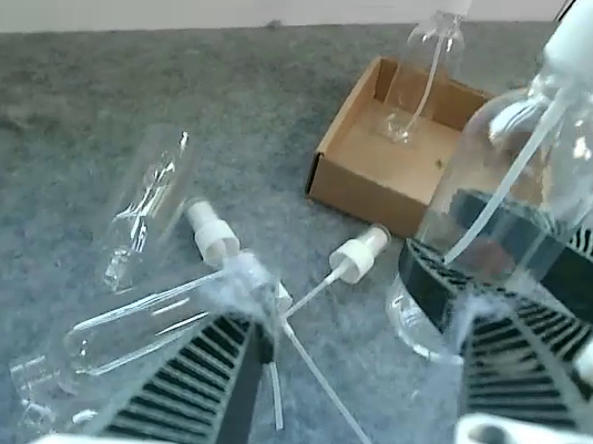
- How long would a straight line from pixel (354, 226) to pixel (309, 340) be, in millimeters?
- 94 mm
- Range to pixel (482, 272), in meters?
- 0.155 m
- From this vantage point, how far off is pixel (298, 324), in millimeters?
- 287 mm
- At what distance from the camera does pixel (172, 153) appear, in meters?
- 0.364 m
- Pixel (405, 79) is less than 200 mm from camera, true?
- no
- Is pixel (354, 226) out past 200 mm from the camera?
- yes
